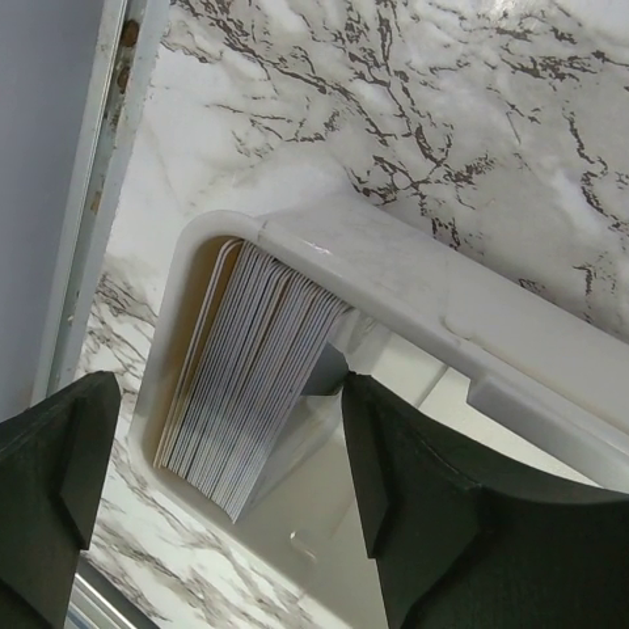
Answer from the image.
> Taking the metal rail at (97, 197) as zero, is the gripper's sideways error toward the camera's right or left?
Right
> If the credit cards at (248, 380) had been mistakenly moved to exactly where the metal rail at (97, 197) is, which way would it need to go back in the image, left or right?
Right
> If paint floods the photo upward from the bottom, does the metal rail at (97, 197) stay clear of it longer than the credit cards at (248, 380)?
Yes
